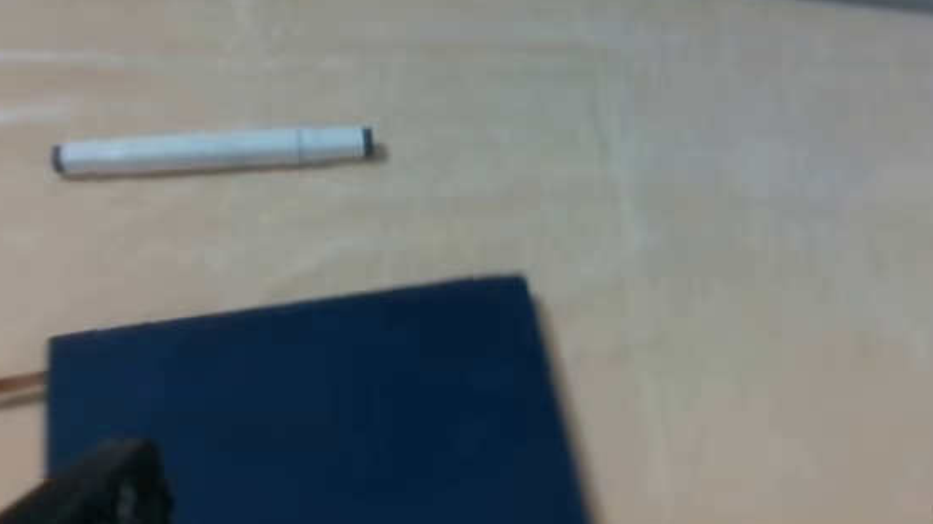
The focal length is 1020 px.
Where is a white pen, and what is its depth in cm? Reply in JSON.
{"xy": [282, 145], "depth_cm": 49.9}
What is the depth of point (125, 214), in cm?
48.2
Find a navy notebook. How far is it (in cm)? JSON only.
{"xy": [371, 471], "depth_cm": 41.6}
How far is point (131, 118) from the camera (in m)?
0.512
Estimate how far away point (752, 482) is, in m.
0.456
